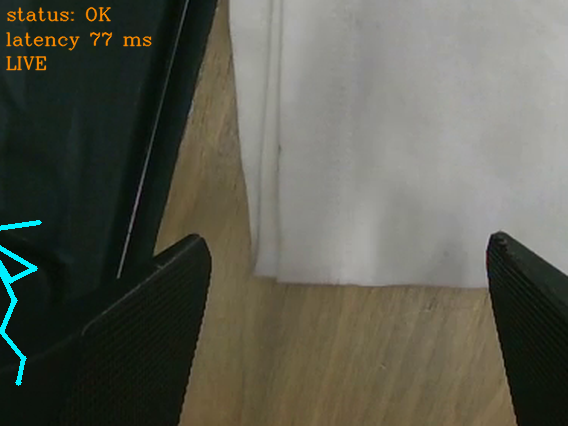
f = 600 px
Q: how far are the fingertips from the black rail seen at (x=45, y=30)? 11.2 cm
